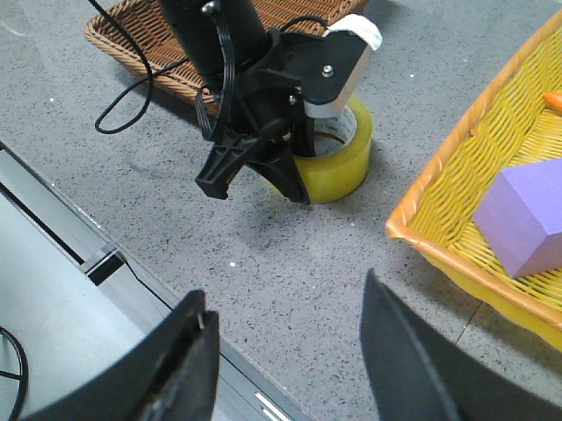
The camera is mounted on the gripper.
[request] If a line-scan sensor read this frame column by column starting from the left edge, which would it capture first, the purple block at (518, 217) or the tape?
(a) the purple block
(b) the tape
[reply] (b) the tape
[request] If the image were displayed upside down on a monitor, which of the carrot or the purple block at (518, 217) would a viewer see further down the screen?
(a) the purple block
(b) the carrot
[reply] (b) the carrot
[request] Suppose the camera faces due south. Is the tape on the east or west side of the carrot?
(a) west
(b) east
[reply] (b) east
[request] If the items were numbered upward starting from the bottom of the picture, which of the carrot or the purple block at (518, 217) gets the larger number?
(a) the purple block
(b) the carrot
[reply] (b) the carrot
